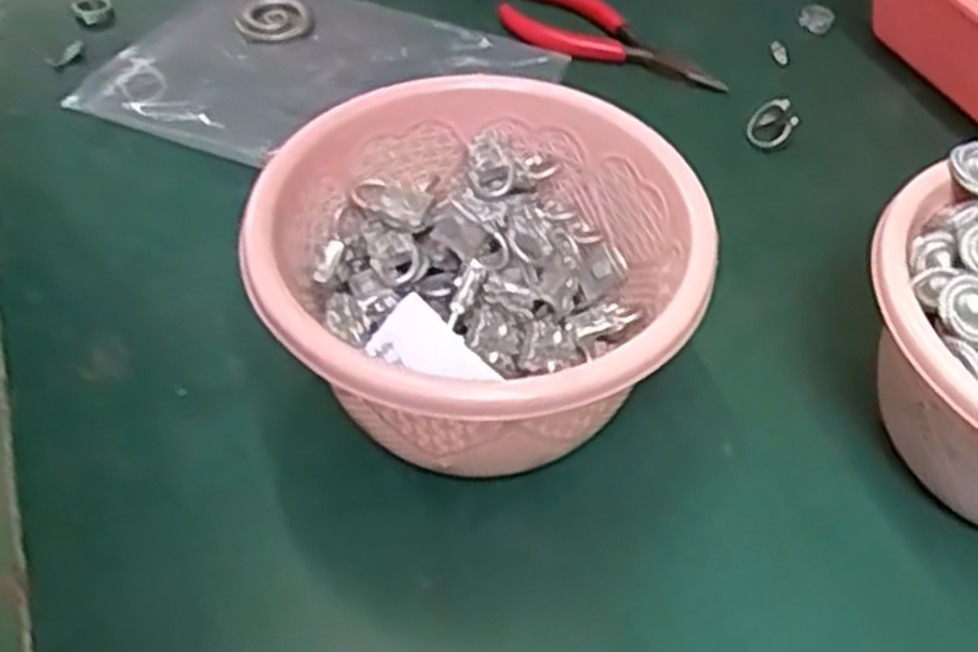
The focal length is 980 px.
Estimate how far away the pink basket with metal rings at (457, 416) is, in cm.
35.1
